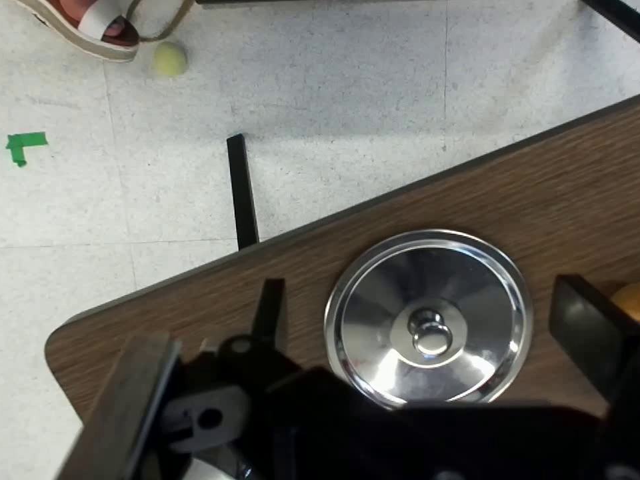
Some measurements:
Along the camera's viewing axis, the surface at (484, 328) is nine inches out.
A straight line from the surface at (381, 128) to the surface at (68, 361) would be twenty-nine inches long.
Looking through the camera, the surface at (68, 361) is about ten inches away.
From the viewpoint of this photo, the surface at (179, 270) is thirty-nine inches away.
